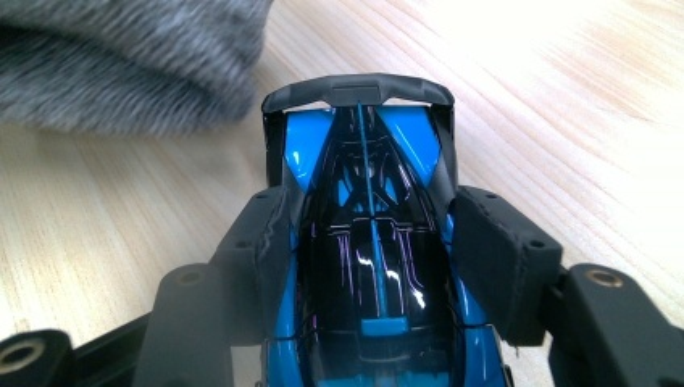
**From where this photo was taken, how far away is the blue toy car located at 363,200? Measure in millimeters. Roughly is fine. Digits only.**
93

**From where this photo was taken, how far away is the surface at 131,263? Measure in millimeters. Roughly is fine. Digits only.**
128

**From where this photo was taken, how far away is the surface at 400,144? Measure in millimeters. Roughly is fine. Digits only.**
102

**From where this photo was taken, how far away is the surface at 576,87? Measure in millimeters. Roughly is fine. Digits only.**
173

